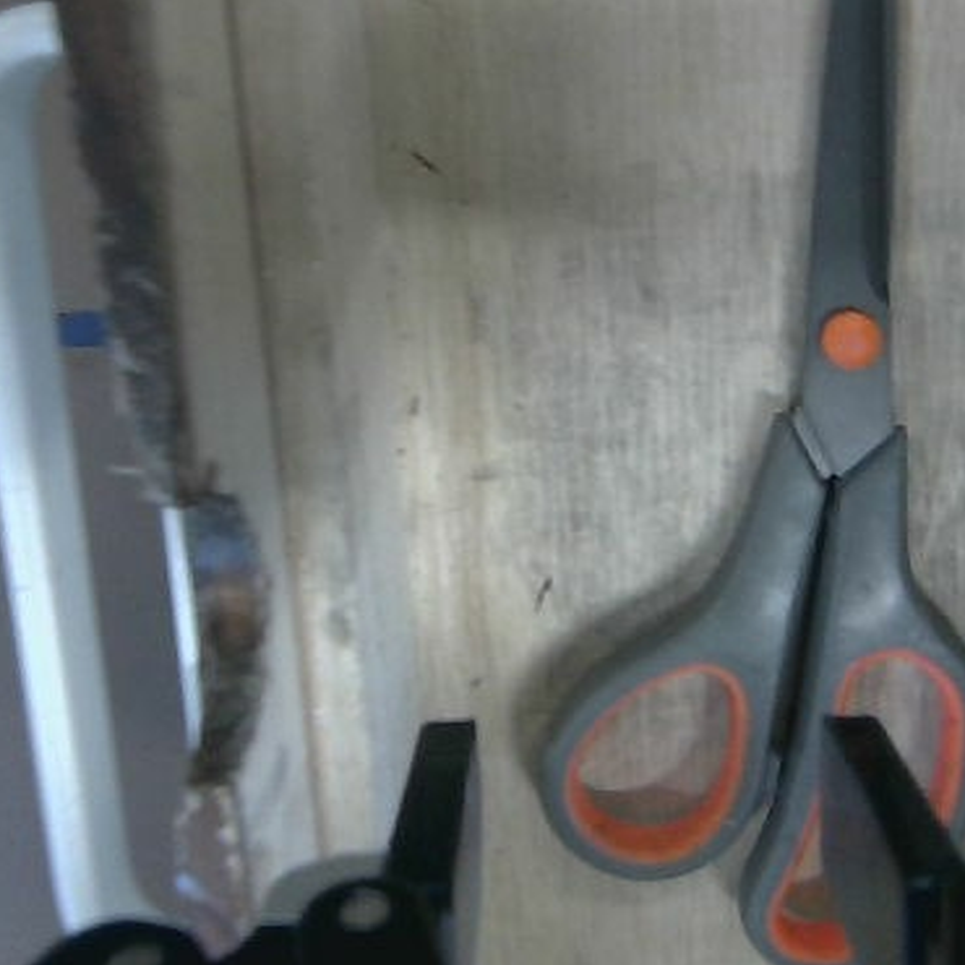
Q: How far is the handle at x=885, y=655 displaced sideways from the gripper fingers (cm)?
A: Right 4.6 centimetres.
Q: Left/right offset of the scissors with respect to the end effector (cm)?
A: Right 1.2 centimetres.
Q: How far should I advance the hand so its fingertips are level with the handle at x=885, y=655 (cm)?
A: 5.8 centimetres.
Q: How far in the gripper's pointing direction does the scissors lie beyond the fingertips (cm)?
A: 6.6 centimetres.
